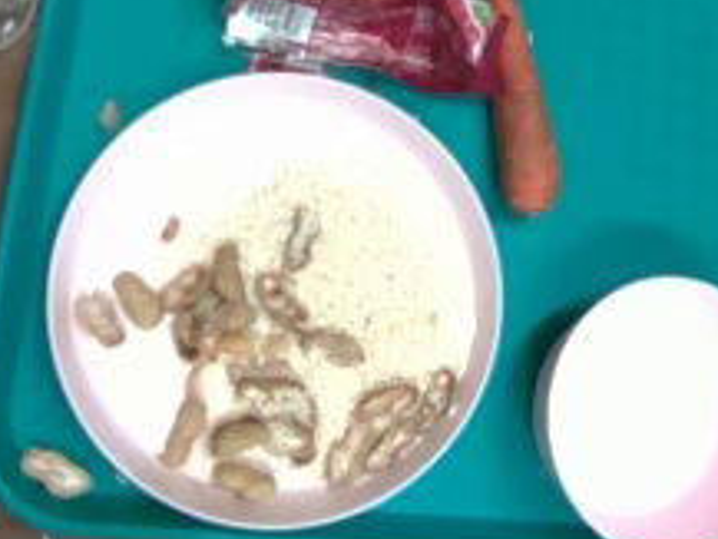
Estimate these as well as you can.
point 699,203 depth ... 52.4 centimetres
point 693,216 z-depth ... 52.3 centimetres
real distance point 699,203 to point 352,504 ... 22.6 centimetres
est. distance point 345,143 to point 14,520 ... 19.8 centimetres
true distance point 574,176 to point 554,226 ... 2.7 centimetres
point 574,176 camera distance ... 50.9 centimetres
